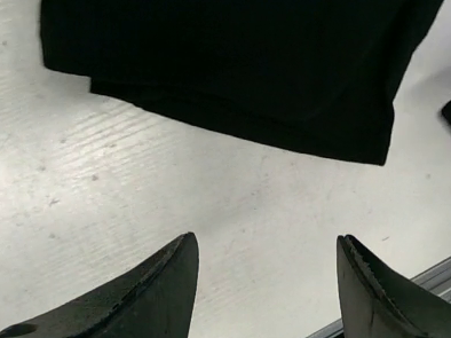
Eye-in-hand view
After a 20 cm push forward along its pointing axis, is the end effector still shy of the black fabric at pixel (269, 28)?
nope
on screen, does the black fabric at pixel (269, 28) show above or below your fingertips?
above
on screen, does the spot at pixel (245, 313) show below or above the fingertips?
below
